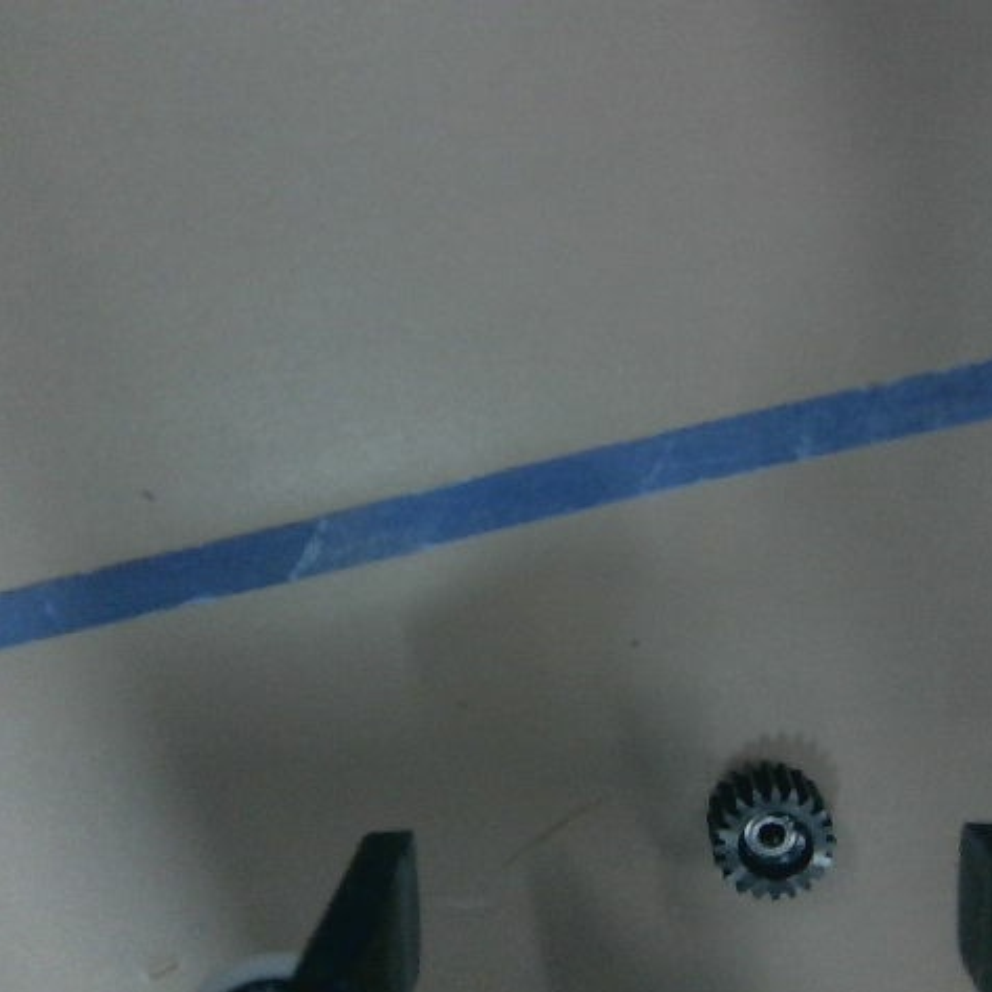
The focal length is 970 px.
Input: How much does the wrist need to advance for the fingertips to be even with the black gear at <772, 837>? (Unit: cm) No need to be exact.
Output: 2 cm
Input: Could you tell me how far to the left or right the black gear at <772, 837> is from the fingers? (Unit: cm) No need to be exact.
Output: 2 cm right
